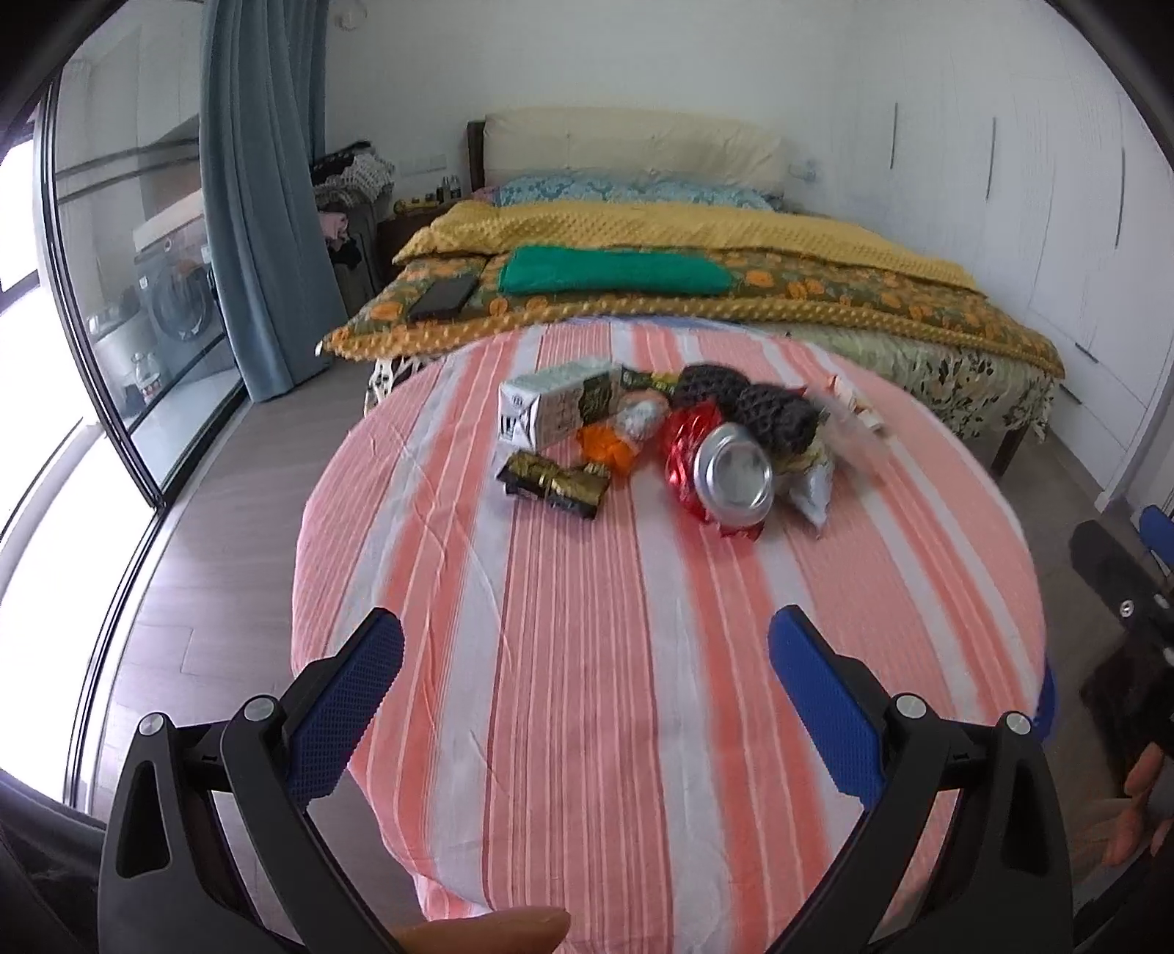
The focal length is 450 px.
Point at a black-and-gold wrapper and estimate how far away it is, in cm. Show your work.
Location: (555, 481)
Edges: (504, 463), (604, 497)
Apparent size = √((604 − 504)² + (497 − 463)²) = 106 px
True size ≈ 7.2 cm
Distance from the camera = focal length × true size ÷ apparent size = 450 × 7.2 ÷ 106 = 30.6 cm
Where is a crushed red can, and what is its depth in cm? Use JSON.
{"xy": [723, 473], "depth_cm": 27.2}
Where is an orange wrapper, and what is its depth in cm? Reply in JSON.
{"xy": [604, 448], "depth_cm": 33.9}
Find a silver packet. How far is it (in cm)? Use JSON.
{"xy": [811, 487], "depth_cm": 30.0}
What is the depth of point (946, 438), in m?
0.403
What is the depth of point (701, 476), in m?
0.271
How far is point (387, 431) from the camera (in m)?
0.394
